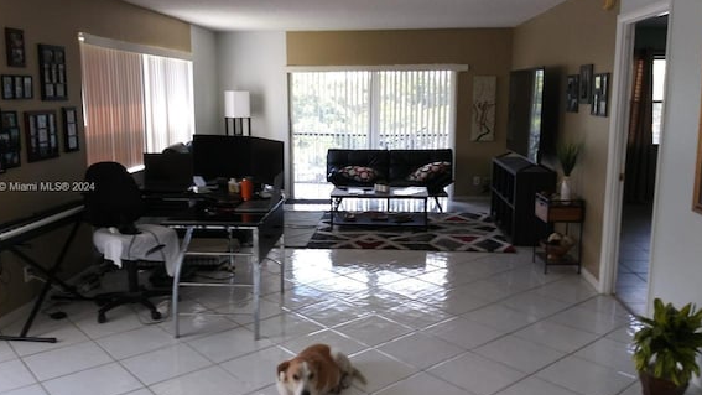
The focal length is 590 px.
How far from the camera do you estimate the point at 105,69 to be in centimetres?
545

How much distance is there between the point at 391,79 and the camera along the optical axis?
872 cm

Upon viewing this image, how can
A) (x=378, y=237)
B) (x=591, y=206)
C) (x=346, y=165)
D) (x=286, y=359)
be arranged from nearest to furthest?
(x=286, y=359)
(x=591, y=206)
(x=378, y=237)
(x=346, y=165)

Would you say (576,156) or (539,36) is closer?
(576,156)

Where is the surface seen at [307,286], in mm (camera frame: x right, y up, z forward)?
(-360, -739, 4877)

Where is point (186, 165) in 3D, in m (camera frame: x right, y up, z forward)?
(-1.44, 0.28, 5.10)

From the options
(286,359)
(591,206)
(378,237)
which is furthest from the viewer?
(378,237)

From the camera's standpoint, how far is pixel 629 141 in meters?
8.38

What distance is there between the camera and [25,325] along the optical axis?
3.86 m

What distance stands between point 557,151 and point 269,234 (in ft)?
10.4

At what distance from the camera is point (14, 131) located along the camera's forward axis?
4013 mm

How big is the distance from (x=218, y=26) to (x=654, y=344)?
6770 millimetres

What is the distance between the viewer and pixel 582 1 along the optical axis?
527cm

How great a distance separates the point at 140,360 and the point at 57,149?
2055 millimetres

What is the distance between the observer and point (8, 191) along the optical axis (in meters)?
3.99

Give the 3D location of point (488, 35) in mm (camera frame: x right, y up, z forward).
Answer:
(1966, 2322, 8416)

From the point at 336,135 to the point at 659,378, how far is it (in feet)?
21.3

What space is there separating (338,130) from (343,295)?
15.2 ft

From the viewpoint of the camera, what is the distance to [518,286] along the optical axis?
4.92 meters

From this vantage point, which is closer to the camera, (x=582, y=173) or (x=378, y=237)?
(x=582, y=173)

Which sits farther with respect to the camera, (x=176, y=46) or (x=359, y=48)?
(x=359, y=48)

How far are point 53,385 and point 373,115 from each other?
640cm

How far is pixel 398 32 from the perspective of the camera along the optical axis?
850 cm
